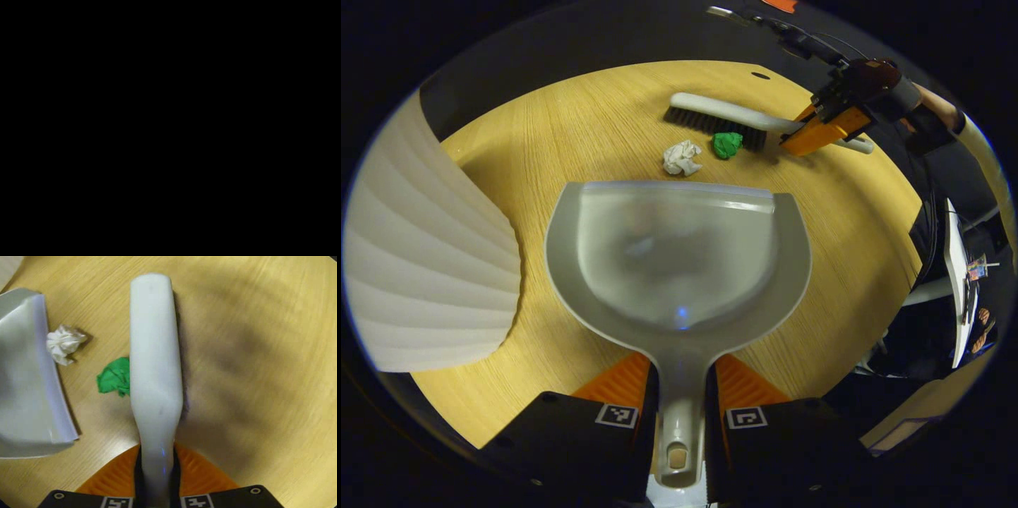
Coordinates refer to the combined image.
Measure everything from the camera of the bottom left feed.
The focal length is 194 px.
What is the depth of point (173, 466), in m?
0.10
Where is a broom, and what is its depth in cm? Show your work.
Location: (155, 351)
Opposite edges: (134, 418), (180, 417)
Apparent span = sqrt((180 - 134)**2 + (418 - 417)**2) = 46 px
Real span ~ 2.7 cm
Distance = focal length * real span / apparent span = 194 * 2.7 / 46 = 11.4 cm
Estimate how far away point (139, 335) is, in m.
0.12
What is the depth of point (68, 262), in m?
0.23
